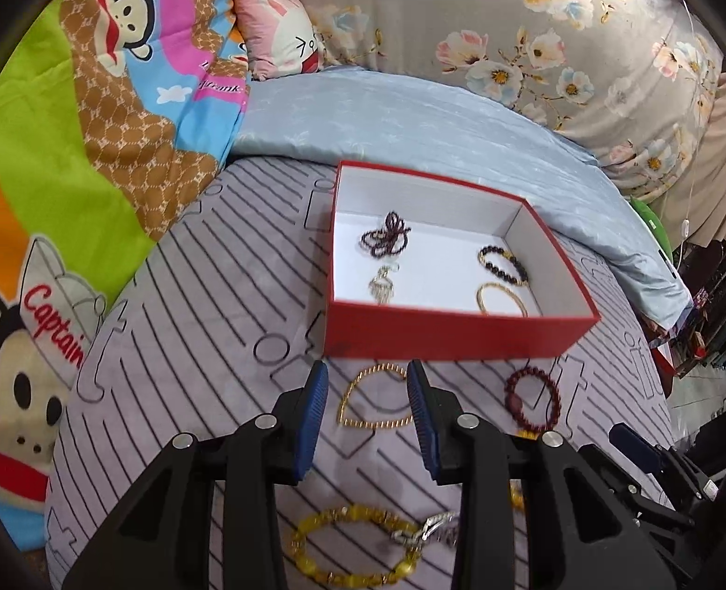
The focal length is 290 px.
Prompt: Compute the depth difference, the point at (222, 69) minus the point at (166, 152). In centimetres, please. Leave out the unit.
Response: 13.9

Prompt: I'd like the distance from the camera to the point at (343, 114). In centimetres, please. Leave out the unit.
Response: 45.0

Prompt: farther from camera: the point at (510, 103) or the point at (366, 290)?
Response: point at (510, 103)

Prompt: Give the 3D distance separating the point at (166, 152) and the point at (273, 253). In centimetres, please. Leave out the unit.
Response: 24.0

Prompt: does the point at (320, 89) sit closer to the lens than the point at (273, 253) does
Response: no

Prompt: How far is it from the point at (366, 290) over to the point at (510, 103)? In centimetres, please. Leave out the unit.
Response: 112.7

